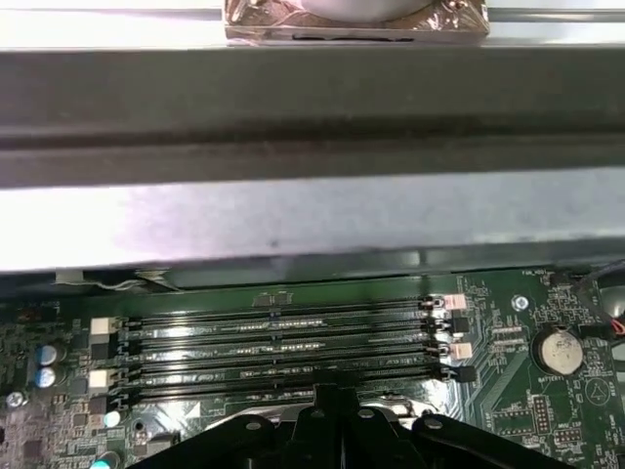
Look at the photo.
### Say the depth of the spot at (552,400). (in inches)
It's roughly 7.1 in from the lens.

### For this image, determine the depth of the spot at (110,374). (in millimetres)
153 mm.

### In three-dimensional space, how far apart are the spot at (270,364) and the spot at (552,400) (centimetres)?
Somewhere around 13.5 cm.

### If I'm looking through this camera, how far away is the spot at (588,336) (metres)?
About 0.187 m from the camera.

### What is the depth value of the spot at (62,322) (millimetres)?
Somewhere near 172 mm.

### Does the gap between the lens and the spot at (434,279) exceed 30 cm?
no

